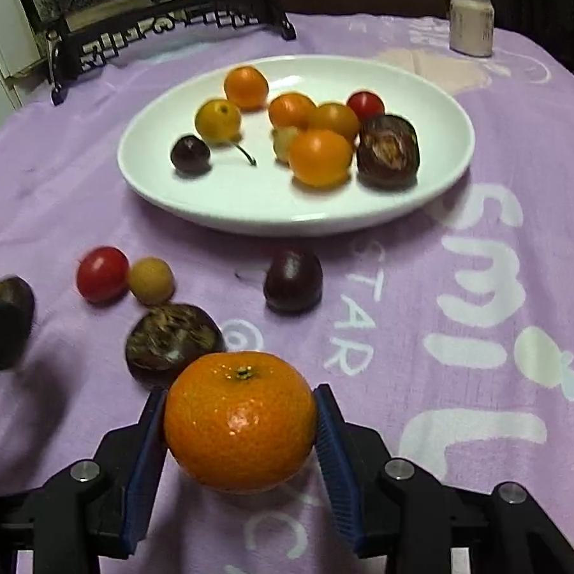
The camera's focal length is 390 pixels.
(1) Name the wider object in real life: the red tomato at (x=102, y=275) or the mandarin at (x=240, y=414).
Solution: mandarin
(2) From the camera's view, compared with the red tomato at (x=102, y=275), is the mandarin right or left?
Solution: right
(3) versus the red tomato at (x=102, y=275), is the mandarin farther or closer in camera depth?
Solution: closer
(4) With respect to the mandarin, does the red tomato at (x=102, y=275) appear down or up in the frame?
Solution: up
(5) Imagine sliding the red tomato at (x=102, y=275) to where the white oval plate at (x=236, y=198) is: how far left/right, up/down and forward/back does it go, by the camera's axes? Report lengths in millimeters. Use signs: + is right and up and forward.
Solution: [+72, +51, +41]
